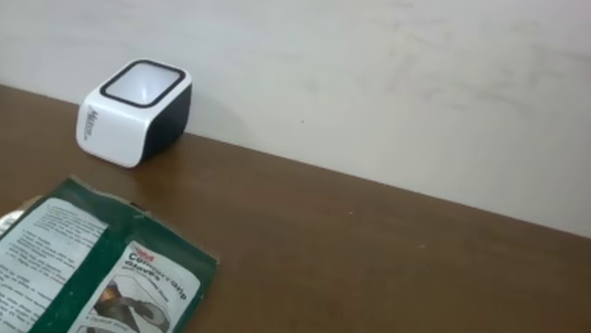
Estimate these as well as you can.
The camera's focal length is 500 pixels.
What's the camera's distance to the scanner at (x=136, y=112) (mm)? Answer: 517 mm
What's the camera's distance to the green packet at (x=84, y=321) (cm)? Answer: 27 cm
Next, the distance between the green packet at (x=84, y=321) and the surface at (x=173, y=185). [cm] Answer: 26 cm
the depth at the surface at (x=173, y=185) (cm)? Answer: 52 cm
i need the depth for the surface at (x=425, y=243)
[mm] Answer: 526 mm
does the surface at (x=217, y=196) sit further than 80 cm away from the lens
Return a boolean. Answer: false
